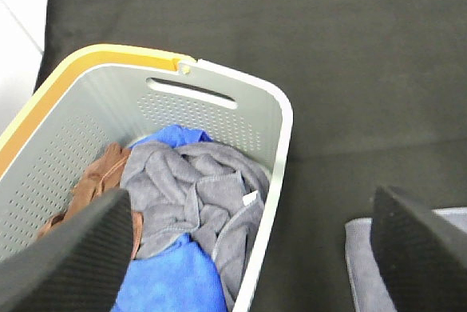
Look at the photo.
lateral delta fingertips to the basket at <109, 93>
6.7 in left
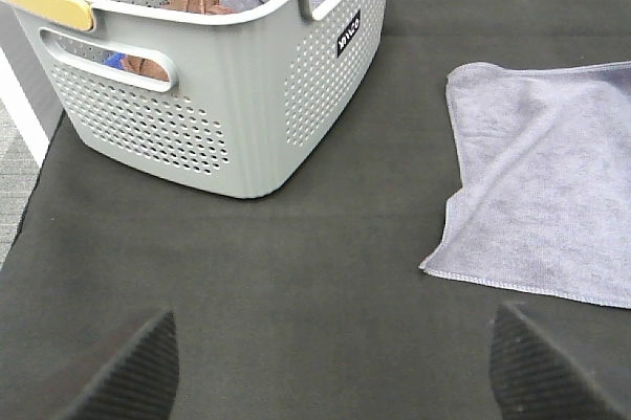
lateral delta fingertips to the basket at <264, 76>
1.9 in left
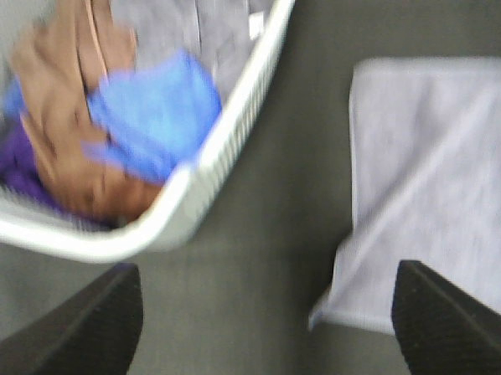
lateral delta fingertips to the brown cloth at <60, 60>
8.2 in left
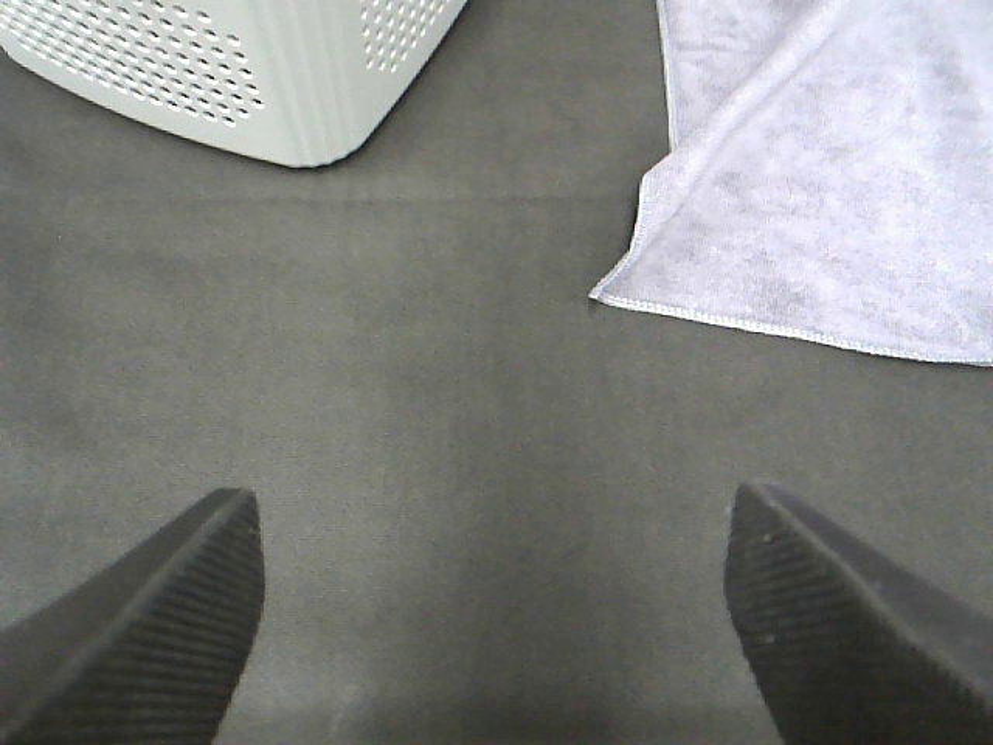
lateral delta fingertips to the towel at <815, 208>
7.2 in right
